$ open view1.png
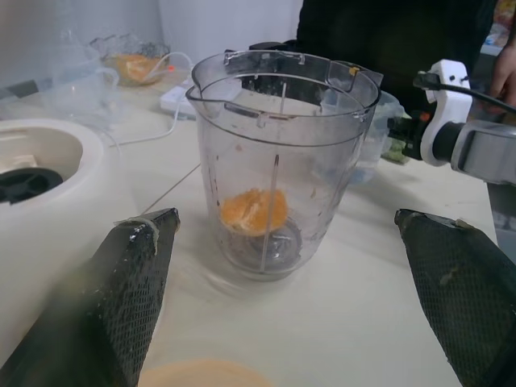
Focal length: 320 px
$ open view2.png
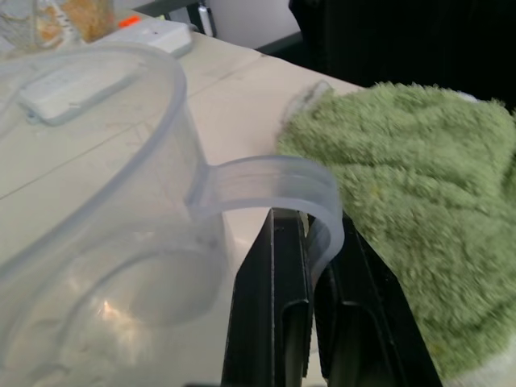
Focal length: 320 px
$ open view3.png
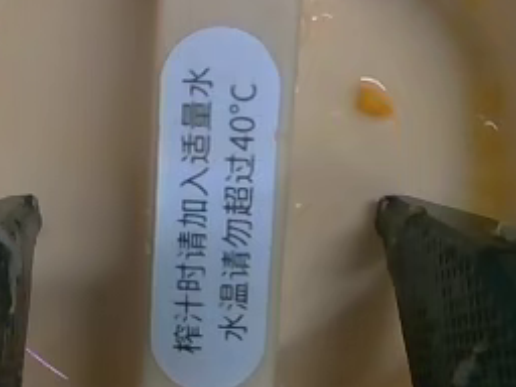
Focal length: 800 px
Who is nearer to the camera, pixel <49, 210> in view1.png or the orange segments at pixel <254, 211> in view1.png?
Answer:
pixel <49, 210> in view1.png
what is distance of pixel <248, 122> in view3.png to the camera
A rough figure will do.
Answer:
3 in
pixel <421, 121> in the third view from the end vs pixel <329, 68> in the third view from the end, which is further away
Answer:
pixel <421, 121> in the third view from the end
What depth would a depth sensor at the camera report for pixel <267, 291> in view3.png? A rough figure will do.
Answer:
3 in
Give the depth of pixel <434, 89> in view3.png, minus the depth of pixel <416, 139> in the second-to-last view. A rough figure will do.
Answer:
-2 in
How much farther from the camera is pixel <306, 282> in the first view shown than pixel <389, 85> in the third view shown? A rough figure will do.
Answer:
8 in
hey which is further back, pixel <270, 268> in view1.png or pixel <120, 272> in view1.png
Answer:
pixel <270, 268> in view1.png
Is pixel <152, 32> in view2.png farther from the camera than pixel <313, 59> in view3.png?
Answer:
yes
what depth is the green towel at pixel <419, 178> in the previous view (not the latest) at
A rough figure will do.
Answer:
5 in
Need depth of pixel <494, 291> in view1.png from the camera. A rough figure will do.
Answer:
2 in
